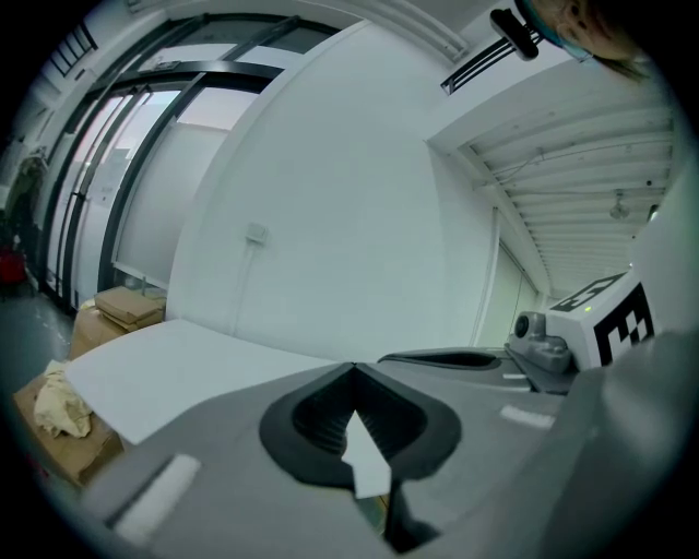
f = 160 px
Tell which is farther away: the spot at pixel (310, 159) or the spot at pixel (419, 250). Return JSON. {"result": "spot at pixel (419, 250)"}
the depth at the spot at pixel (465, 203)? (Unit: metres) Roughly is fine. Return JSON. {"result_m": 1.18}
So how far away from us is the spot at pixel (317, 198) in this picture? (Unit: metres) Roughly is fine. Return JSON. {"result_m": 0.76}
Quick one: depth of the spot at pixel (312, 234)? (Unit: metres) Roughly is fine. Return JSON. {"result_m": 0.78}
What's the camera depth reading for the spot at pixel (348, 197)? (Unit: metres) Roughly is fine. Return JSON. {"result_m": 0.82}
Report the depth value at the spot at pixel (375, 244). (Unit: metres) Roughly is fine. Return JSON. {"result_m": 0.89}
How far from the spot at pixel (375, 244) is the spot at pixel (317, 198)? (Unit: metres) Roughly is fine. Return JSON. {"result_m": 0.39}
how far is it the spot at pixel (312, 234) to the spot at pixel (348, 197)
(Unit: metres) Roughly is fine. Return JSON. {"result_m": 0.28}
